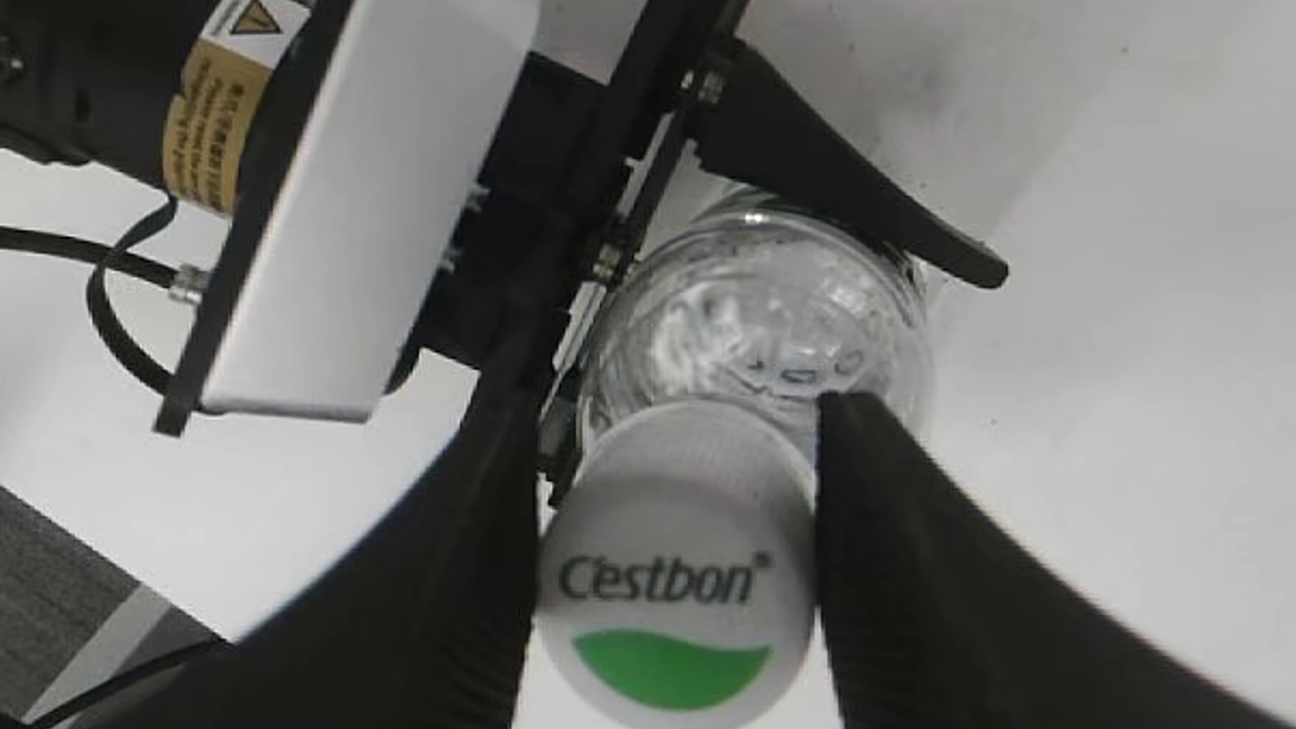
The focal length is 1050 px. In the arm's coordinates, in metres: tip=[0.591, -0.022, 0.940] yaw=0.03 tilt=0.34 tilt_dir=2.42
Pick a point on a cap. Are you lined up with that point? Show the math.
Cap: at (669, 605)
Going straight down, the gripper lands at: (682, 474)
Gap right in the image ≈ 0.002 m
Gap up in the image ≈ -0.009 m
Image right, in the arm's axes = (cos(yaw), sin(yaw)) = (cos(0.03), sin(0.03)) = (1.000, 0.030)
Image up, in the arm's axes = (-sin(yaw), cos(yaw)) = (-0.030, 1.000)
Move = gap right × image right + gap up × image up = 0.002 × (1.000, 0.030) + (-0.009) × (-0.030, 1.000) = (0.002, -0.009) m
Goal = tip + move = (0.591, -0.022) + (0.002, -0.009) = (0.593, -0.031) m
Length of the move = √(0.002² + (-0.009)²) = 0.009 m
Lined up (within 0.02 m)? 0.009 < 0.02, so yes
